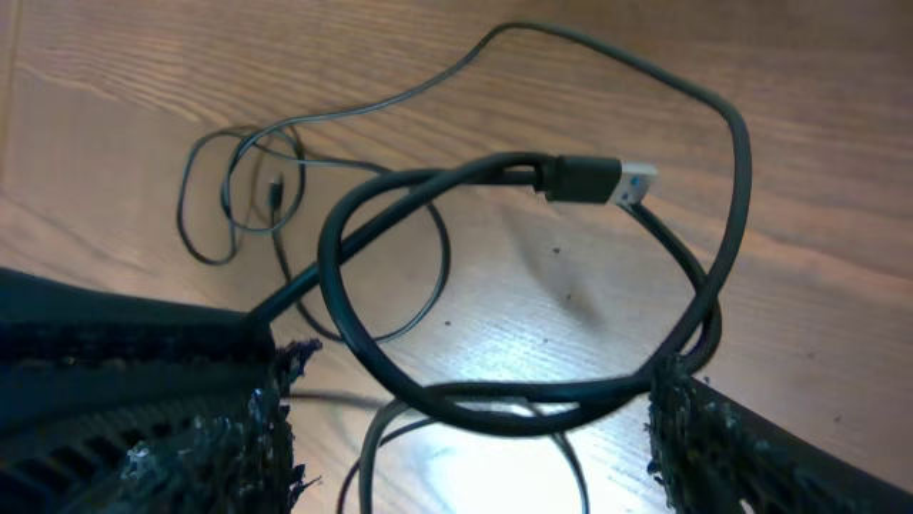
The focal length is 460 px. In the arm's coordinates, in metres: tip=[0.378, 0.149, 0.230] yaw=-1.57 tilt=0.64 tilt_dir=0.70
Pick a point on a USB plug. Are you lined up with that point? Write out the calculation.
USB plug: at (588, 180)
Where the gripper would land if lowered vertically: (609, 322)
Offset right in the picture ≈ 0.020 m (measured parallel to the ground, though from here the point appears left of the landing spot)
Offset up in the picture ≈ 0.057 m
Picture right, in the arm's axes = (cos(yaw), sin(yaw)) = (cos(-1.57), sin(-1.57)) = (0.001, -1.000)
Picture up, in the arm's axes = (-sin(yaw), cos(yaw)) = (1.000, 0.001)
Move = offset right * picture right + offset up * picture up = 0.020 * (0.001, -1.000) + 0.057 * (1.000, 0.001) = (0.057, -0.020) m
Target = tip + move = (0.378, 0.149) + (0.057, -0.020) = (0.435, 0.129) m
Length of the move = sqrt(0.057^2 + (-0.020)^2) = 0.060 m
Lined up (within 0.02 m)? 0.060 >= 0.02, so no
